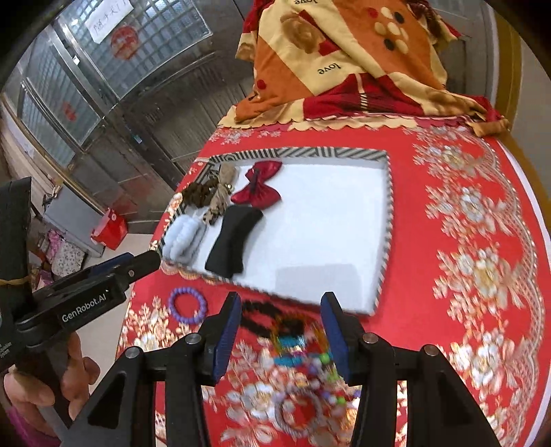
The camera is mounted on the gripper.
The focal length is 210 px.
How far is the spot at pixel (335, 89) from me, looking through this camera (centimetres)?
about 39 centimetres
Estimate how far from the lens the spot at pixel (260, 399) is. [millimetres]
about 194 millimetres
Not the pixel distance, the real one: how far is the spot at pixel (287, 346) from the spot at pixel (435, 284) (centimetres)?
about 18 centimetres
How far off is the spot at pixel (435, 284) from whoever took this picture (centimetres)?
about 19 centimetres
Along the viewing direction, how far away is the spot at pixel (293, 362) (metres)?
about 0.20 metres
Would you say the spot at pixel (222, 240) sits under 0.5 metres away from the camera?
yes
